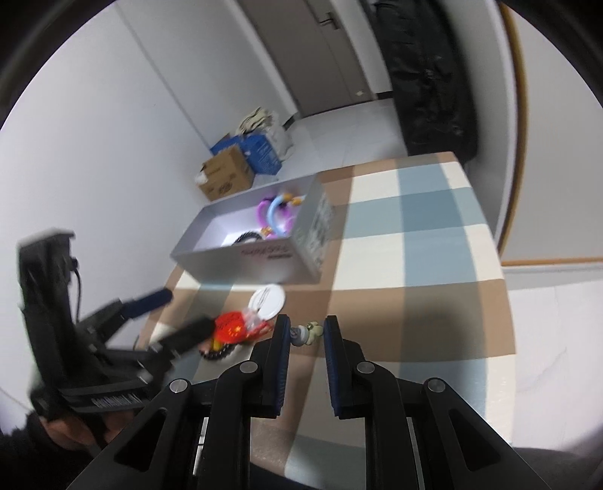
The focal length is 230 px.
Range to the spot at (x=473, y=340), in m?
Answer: 0.125 m
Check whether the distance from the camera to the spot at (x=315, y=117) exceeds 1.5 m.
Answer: Yes
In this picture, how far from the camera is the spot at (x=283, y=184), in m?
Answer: 0.253 m
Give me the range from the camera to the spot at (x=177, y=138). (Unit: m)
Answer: 1.032 m
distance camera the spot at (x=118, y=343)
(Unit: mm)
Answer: 733 mm
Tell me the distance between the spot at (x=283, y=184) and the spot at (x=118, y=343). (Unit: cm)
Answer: 104.9 cm
